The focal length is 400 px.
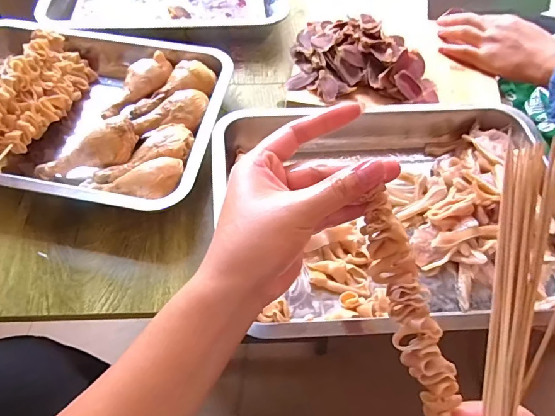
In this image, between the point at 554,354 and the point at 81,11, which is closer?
the point at 81,11

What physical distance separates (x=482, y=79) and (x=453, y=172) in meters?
0.189

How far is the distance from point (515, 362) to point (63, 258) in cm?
40.3

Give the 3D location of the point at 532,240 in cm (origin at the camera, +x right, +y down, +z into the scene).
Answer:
(15.1, 2.1, 26.0)

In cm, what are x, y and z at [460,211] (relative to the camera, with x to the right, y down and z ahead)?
(17.4, 0.6, 41.1)

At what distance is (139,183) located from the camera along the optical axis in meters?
0.406

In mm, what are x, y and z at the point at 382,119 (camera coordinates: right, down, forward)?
(129, -111, 544)

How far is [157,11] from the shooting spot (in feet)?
2.131

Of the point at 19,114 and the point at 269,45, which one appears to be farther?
the point at 269,45

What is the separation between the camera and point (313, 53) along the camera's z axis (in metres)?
0.536

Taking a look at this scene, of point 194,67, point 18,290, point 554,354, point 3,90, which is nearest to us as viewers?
point 18,290

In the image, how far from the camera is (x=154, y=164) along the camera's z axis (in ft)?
1.344

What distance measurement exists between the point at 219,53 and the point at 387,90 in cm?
21.3

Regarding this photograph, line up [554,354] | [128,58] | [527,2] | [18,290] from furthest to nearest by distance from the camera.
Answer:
[554,354], [527,2], [128,58], [18,290]

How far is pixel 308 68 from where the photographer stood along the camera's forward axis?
53.5 centimetres

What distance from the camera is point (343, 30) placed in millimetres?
551

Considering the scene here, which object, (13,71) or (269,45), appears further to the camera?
(269,45)

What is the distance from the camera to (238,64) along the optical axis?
0.578m

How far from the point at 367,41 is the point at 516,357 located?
0.394m

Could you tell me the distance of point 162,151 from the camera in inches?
16.48

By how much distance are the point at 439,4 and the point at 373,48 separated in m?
0.200

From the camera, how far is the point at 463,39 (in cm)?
59.0

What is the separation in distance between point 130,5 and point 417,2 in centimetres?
44.7
